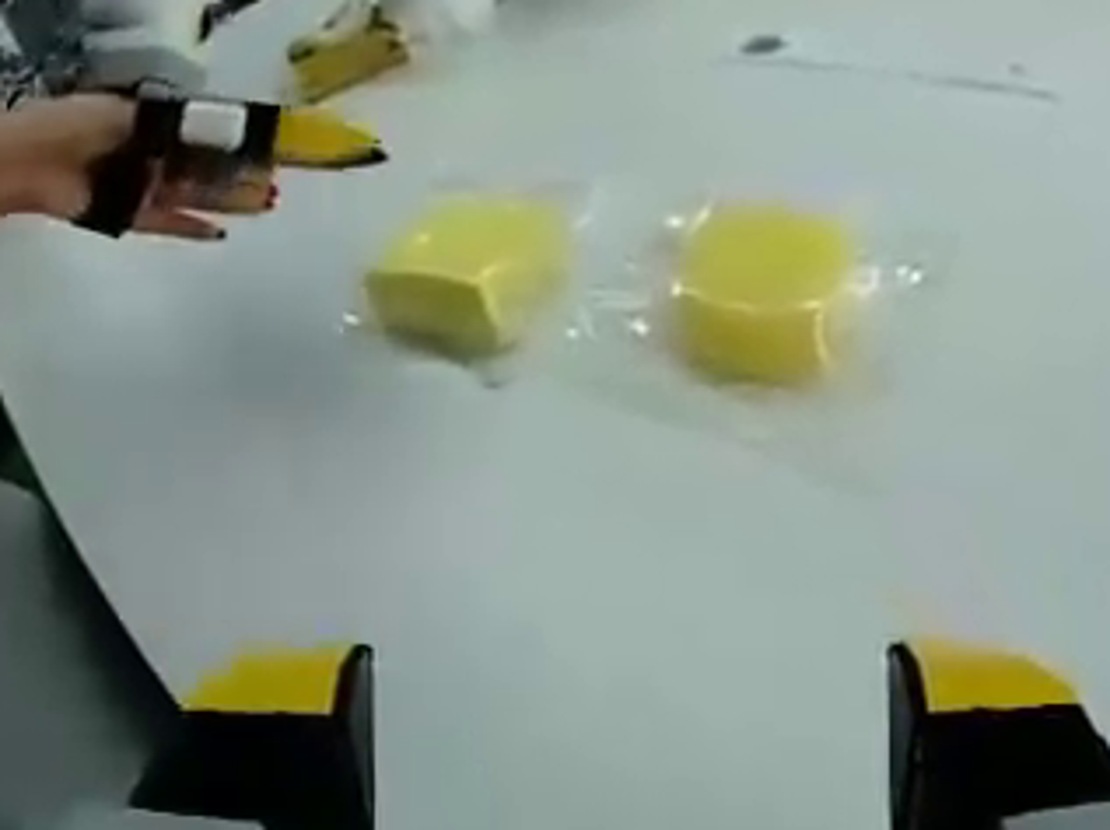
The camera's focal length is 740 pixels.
width across the square yellow block seen at (463, 285): 10.0 cm.
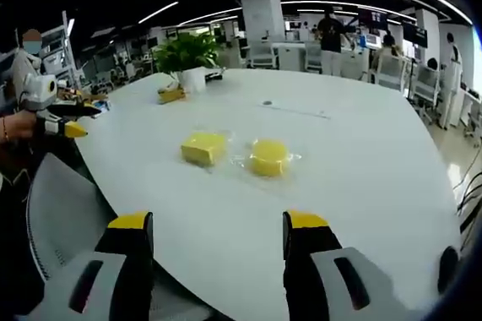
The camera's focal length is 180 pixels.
width across the small yellow box seen at (202, 149): 10.4 cm.
